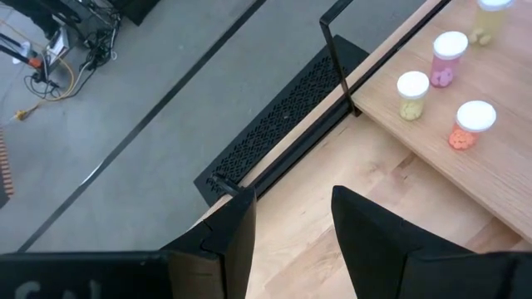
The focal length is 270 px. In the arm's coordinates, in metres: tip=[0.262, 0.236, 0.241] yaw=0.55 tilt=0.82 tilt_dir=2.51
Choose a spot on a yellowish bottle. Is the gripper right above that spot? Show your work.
Yellowish bottle: pixel (494, 17)
Going straight down, the gripper lands at: (357, 242)
Error right in the picture ≈ 0.163 m
Error up in the picture ≈ 0.195 m
Picture right, in the arm's axes = (cos(yaw), sin(yaw)) = (cos(0.55), sin(0.55)) = (0.853, 0.523)
Picture up, in the arm's axes = (-sin(yaw), cos(yaw)) = (-0.523, 0.853)
Move = error right × picture right + error up × picture up = 0.163 × (0.853, 0.523) + 0.195 × (-0.523, 0.853) = (0.037, 0.252) m
Target = tip + move = (0.262, 0.236) + (0.037, 0.252) = (0.299, 0.488) m
Distance to move = √(0.037² + 0.252²) = 0.255 m
Lined up (within 0.02 m)? 0.255 ≥ 0.02, so no
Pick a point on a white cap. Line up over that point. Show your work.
White cap: pixel (475, 115)
Going straight down, the gripper lands at: (357, 242)
Error right in the picture ≈ 0.117 m
Error up in the picture ≈ 0.087 m
Picture right, in the arm's axes = (cos(yaw), sin(yaw)) = (cos(0.55), sin(0.55)) = (0.853, 0.523)
Picture up, in the arm's axes = (-sin(yaw), cos(yaw)) = (-0.523, 0.853)
Move = error right × picture right + error up × picture up = 0.117 × (0.853, 0.523) + 0.087 × (-0.523, 0.853) = (0.054, 0.135) m
Target = tip + move = (0.262, 0.236) + (0.054, 0.135) = (0.316, 0.371) m
Distance to move = √(0.054² + 0.135²) = 0.145 m
Lined up already (within 0.02 m)? 0.145 ≥ 0.02, so no
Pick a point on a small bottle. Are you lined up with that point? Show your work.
Small bottle: pixel (451, 41)
Going straight down, the gripper lands at: (357, 242)
Error right in the picture ≈ 0.117 m
Error up in the picture ≈ 0.162 m
Picture right, in the arm's axes = (cos(yaw), sin(yaw)) = (cos(0.55), sin(0.55)) = (0.853, 0.523)
Picture up, in the arm's axes = (-sin(yaw), cos(yaw)) = (-0.523, 0.853)
Move = error right × picture right + error up × picture up = 0.117 × (0.853, 0.523) + 0.162 × (-0.523, 0.853) = (0.015, 0.199) m
Target = tip + move = (0.262, 0.236) + (0.015, 0.199) = (0.277, 0.435) m
Distance to move = √(0.015² + 0.199²) = 0.200 m
Lined up (within 0.02 m)? 0.200 ≥ 0.02, so no
